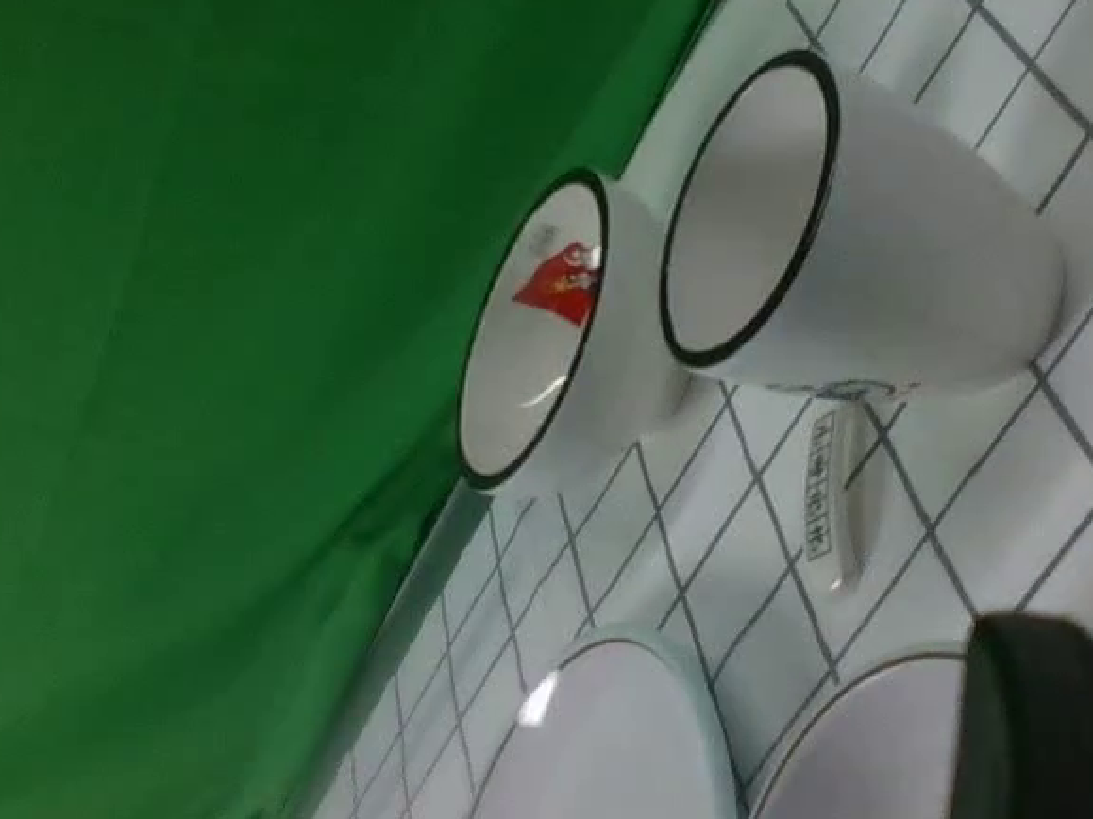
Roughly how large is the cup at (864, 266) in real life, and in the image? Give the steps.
Actual size ≈ 9.5 cm
Edge pixels: (688, 176), (1034, 354)
Apparent size = √((1034 - 688)² + (354 - 176)²) = 389 px
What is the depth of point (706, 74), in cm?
67.2
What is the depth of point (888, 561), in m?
0.445
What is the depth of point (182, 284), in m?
0.686
